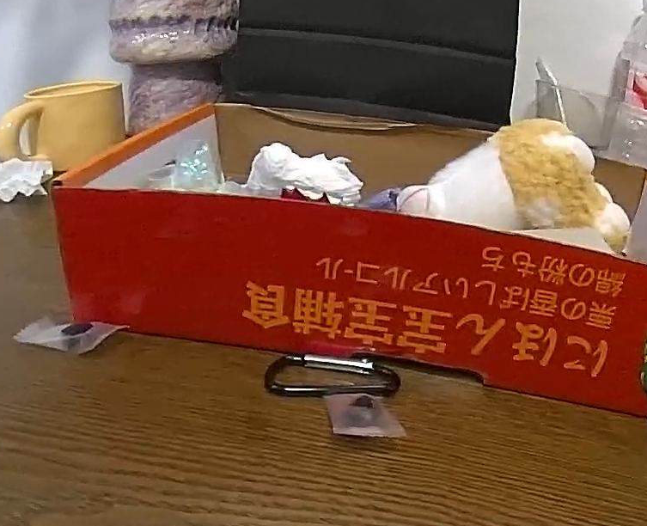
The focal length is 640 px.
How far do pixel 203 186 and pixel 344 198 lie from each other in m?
0.092

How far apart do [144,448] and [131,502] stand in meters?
0.028

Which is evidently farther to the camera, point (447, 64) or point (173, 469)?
point (447, 64)

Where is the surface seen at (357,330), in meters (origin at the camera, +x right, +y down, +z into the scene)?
(0.014, 0.028, 0.268)

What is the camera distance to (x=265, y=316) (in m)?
0.272

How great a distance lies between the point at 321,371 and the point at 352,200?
0.134m

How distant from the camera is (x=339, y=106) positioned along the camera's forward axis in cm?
59.3

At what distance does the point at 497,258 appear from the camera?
0.797 feet

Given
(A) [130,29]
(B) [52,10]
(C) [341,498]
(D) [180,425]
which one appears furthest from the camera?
(B) [52,10]

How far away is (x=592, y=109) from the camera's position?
62.6 centimetres

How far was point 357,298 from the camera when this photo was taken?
261mm

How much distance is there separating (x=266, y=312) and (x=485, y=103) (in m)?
0.375

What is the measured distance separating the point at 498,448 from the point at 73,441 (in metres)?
0.160

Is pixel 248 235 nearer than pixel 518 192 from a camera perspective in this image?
Yes

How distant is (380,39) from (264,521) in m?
0.482

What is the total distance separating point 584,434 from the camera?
24.4 cm

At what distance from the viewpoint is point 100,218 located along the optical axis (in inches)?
10.40

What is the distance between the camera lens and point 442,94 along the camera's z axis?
566 mm

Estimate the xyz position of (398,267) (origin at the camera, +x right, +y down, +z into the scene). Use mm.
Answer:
(29, 1, 252)

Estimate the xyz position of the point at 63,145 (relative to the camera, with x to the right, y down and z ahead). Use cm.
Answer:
(-23.4, -11.9, 55.8)

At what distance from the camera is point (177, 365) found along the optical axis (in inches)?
10.47

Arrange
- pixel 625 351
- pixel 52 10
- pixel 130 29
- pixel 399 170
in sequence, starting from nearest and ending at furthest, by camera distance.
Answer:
pixel 625 351 < pixel 399 170 < pixel 130 29 < pixel 52 10

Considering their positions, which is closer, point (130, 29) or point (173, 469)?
point (173, 469)
